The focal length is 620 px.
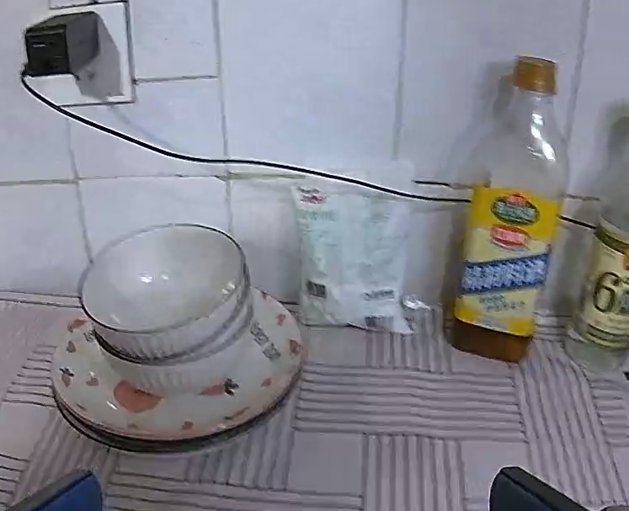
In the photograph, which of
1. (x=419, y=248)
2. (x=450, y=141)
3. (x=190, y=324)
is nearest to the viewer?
(x=190, y=324)

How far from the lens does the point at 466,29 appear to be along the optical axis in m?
0.485

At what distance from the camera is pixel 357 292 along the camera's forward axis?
0.547 m

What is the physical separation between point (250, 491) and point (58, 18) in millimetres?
399

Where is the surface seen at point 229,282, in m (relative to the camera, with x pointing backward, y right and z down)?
(-0.444, -0.060, 0.019)

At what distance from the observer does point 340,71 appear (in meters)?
0.514

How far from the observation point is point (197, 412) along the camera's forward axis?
45.5cm

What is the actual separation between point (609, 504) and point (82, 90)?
0.556m

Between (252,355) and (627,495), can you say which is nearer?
(627,495)

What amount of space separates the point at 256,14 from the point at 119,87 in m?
0.136

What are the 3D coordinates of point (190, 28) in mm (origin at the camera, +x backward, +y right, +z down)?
(-500, -102, -194)

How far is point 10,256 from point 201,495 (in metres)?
0.371

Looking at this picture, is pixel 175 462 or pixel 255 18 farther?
pixel 255 18

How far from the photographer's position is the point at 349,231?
0.539 m

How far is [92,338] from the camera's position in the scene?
0.509 meters

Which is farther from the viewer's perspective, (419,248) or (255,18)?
(419,248)

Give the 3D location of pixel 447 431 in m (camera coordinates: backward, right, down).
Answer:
(-0.472, 0.106, 0.136)

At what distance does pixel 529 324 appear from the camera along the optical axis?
0.523 m

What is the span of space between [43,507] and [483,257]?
1.491 ft

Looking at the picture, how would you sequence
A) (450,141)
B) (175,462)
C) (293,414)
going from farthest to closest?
1. (450,141)
2. (293,414)
3. (175,462)

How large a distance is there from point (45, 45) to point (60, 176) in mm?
171

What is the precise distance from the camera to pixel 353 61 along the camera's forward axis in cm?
50.8

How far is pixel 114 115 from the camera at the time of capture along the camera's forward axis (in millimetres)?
543
